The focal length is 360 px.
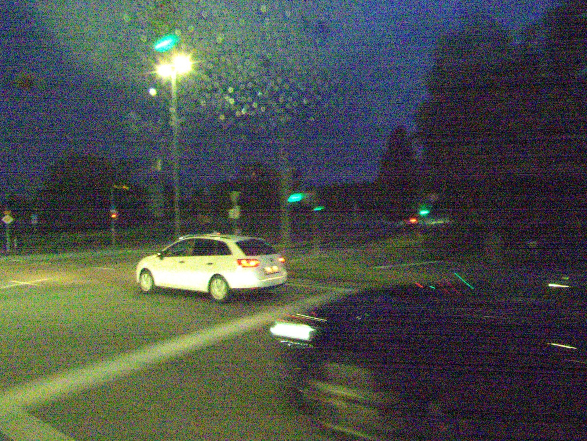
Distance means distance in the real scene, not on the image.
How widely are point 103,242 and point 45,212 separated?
606 inches

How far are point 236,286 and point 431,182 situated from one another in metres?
20.5

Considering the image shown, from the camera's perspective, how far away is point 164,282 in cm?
864

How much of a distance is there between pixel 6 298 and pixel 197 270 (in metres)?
4.66

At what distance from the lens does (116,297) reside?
849 centimetres

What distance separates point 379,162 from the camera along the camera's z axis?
35193 mm

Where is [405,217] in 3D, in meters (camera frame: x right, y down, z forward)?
(10.58, -0.28, 33.94)

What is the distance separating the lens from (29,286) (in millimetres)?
10269

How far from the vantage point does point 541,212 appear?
1761 cm

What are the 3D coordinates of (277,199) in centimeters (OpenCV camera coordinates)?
(-295, -365, 6539)

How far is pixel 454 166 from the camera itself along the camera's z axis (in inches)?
875

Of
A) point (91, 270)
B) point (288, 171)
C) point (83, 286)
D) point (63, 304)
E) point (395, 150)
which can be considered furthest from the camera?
point (395, 150)

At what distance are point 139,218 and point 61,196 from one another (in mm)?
10137

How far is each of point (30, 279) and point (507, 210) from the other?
22184 mm

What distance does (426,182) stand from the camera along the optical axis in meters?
25.0

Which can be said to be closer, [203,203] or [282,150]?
[282,150]

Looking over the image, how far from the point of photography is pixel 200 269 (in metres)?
7.99

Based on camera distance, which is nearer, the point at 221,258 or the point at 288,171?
the point at 221,258

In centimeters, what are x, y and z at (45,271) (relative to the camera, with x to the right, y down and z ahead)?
(-985, 192, 1440)

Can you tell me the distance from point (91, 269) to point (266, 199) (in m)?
51.2

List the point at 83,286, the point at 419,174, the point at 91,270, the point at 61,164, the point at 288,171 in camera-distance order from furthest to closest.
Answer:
the point at 61,164
the point at 419,174
the point at 91,270
the point at 288,171
the point at 83,286

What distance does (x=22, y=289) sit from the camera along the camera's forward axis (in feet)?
32.2
